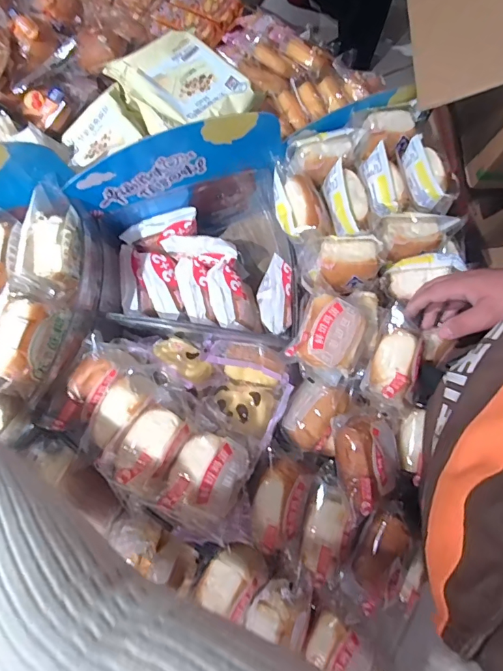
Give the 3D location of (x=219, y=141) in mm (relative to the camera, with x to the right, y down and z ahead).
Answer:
(-39, -239, 498)

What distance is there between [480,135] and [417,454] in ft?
1.586

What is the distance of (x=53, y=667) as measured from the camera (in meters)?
0.289

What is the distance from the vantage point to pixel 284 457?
1.838 feet

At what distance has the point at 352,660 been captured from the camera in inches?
21.12

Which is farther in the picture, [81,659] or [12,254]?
[12,254]

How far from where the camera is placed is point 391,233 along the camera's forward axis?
563 millimetres

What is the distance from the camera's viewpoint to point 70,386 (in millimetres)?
519

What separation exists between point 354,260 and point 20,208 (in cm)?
40.3

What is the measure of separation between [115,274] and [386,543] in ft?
1.549

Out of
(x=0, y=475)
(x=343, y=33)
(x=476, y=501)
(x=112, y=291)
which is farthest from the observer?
(x=343, y=33)

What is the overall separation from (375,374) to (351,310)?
7.7cm

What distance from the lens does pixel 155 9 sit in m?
0.731

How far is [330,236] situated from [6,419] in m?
0.436

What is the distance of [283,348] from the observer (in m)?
0.572

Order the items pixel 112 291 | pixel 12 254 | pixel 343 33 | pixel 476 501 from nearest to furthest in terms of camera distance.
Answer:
pixel 476 501 → pixel 12 254 → pixel 112 291 → pixel 343 33

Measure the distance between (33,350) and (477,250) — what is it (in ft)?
2.943

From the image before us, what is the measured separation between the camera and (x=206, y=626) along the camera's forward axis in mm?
291

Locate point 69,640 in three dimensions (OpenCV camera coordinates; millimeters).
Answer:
(-107, 175, 297)

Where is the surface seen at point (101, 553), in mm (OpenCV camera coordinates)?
(-107, 150, 347)

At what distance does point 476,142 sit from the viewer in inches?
25.21

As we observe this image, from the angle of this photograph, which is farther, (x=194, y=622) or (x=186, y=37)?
(x=186, y=37)

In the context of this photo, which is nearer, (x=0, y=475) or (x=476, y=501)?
(x=476, y=501)
